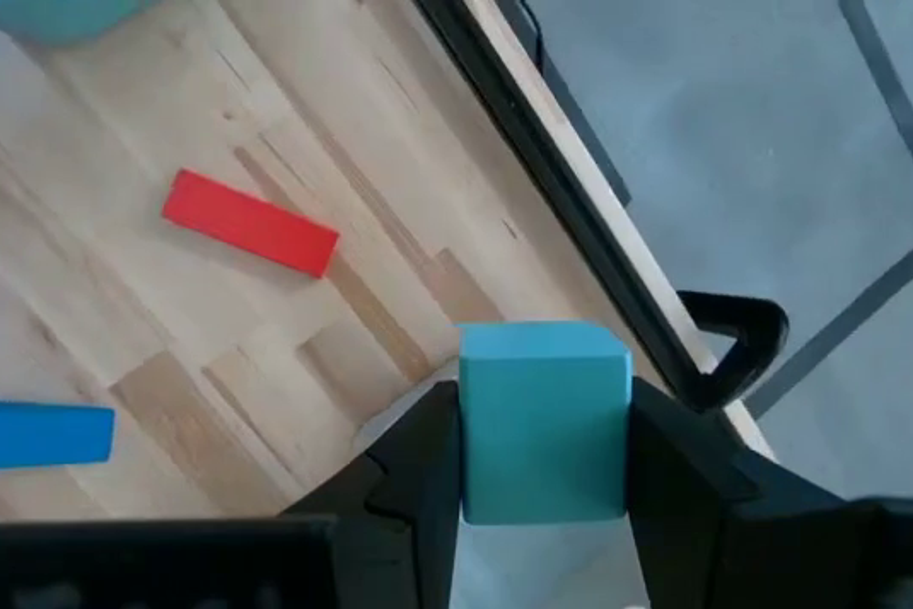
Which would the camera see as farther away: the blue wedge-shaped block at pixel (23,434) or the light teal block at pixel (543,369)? Farther: the blue wedge-shaped block
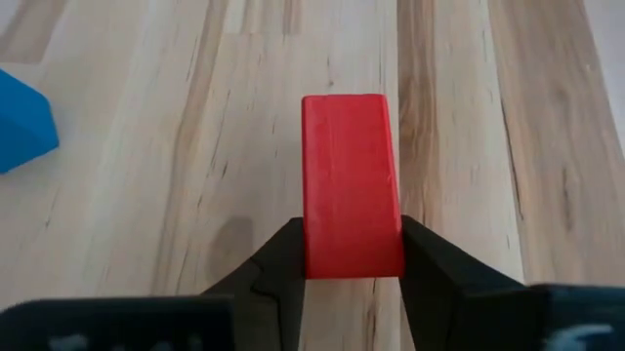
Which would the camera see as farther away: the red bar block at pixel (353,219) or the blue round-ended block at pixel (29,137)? Farther: the blue round-ended block
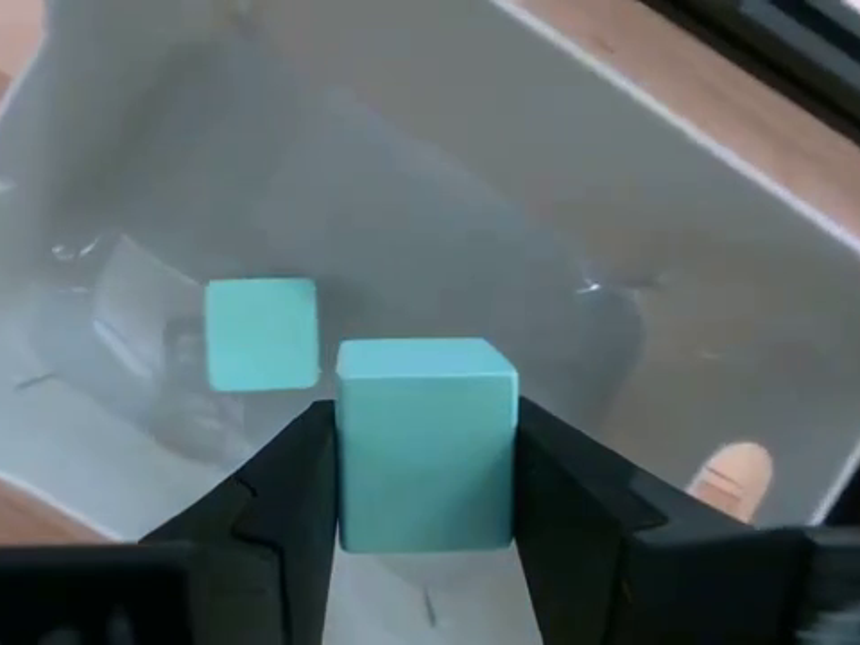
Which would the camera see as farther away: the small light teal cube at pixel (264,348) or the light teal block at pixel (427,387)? Farther: the small light teal cube
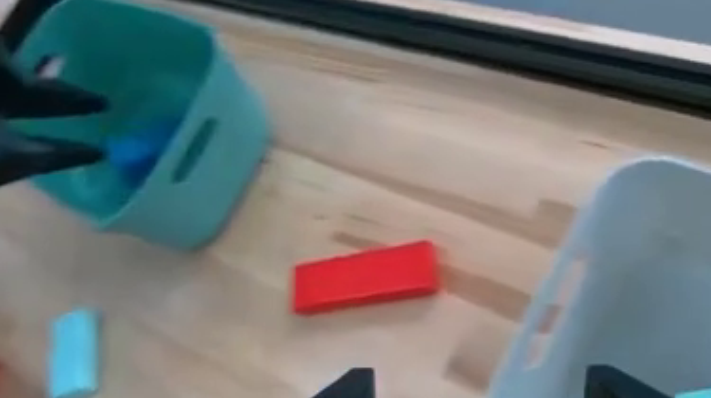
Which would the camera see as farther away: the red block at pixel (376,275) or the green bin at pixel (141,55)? Farther: the green bin
